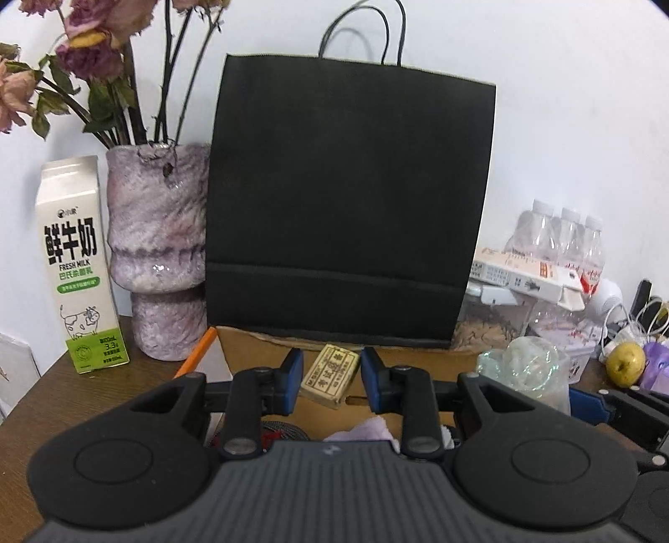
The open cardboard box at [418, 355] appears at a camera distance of eleven inches.
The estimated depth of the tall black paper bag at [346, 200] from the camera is ten inches.
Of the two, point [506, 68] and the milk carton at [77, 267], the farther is point [506, 68].
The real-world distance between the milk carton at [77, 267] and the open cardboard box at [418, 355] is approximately fourteen inches.
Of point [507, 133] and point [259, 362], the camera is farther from point [507, 133].
